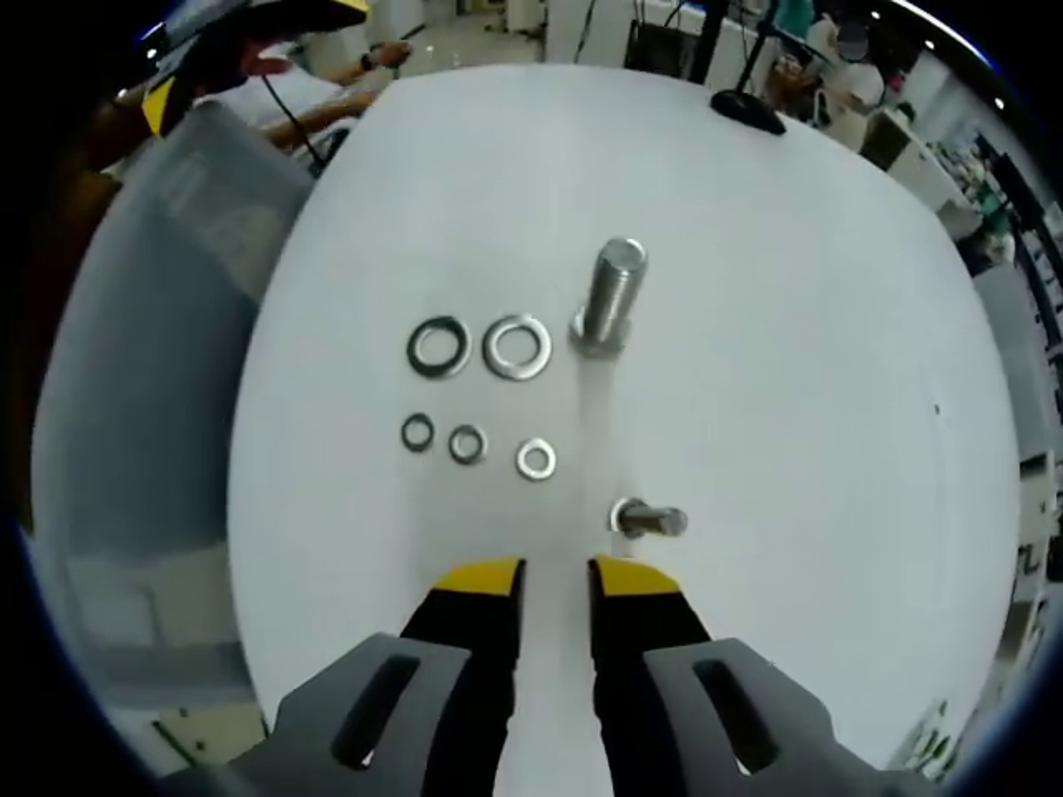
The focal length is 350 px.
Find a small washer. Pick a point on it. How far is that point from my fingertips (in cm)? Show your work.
Where the fingertips would meet: pixel (554, 567), depth: about 12.5 cm
Small washer: pixel (537, 444), depth: about 16.6 cm
Ahead = object depth - fingertip depth = 16.6 - 12.5 = 4.1 cm
Right of the fingertips: about -0.7 cm
Down from the fingertips: about -4.4 cm
Total distance = sqrt(ahead^2 + right^2 + down^2) = sqrt(4.1^2 + (-0.7)^2 + (-4.4)^2) = 6.1 cm
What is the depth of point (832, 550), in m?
0.15
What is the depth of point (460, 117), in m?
0.25
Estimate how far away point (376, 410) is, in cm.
16.9
